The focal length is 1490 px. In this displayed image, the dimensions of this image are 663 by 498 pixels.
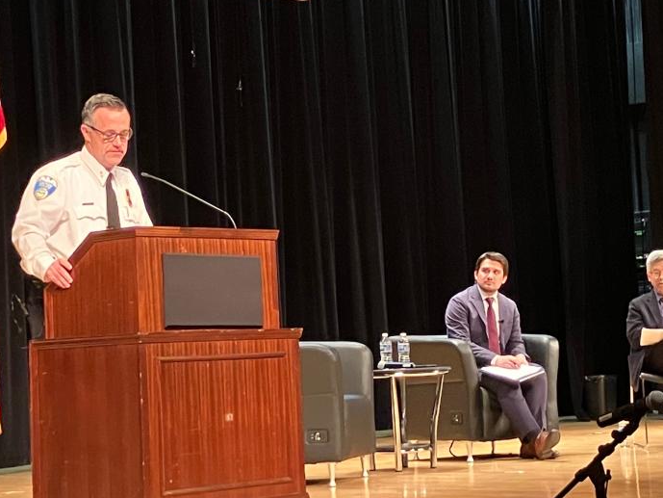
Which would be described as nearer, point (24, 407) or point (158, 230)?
point (158, 230)

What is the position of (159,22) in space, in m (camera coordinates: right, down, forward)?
(-1.05, -1.38, 9.03)

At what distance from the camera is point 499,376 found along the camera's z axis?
7.42m

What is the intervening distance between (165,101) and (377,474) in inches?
120

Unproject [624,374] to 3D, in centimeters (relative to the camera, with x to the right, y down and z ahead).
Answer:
(222, 94, 1121)

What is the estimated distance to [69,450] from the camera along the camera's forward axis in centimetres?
428

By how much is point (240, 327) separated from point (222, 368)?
139 millimetres

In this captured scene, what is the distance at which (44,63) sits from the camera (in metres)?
8.46

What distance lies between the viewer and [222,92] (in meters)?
9.34

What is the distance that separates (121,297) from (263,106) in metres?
5.38

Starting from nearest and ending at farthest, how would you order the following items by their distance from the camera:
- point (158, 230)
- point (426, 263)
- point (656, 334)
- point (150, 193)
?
point (158, 230), point (656, 334), point (150, 193), point (426, 263)

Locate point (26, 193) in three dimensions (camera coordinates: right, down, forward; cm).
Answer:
(-91, -17, 445)

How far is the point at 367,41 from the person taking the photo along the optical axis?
1017cm

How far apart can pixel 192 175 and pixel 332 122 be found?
4.00 ft

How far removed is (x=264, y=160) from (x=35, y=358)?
5.09 m

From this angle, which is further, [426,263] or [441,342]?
[426,263]

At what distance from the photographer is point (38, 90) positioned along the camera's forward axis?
843cm

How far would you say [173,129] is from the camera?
29.5 feet

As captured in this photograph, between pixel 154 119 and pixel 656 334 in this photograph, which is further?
pixel 154 119

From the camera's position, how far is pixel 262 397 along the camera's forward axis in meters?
4.37

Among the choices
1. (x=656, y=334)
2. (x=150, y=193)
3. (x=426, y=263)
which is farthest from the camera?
(x=426, y=263)

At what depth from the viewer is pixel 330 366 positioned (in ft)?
21.5

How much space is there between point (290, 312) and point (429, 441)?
7.49ft
